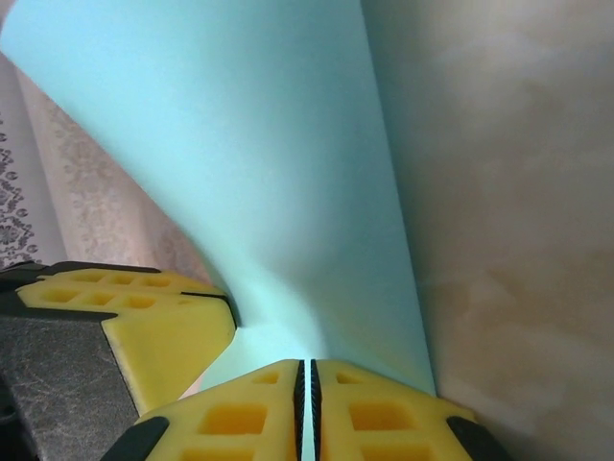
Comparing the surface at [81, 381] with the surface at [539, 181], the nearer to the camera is the surface at [539, 181].
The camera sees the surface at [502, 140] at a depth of 0.05m.
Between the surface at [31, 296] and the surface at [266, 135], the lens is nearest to the surface at [266, 135].
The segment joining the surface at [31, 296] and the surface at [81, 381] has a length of 0.03m.
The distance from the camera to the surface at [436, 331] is 0.07m.
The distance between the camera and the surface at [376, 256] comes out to 0.07m.
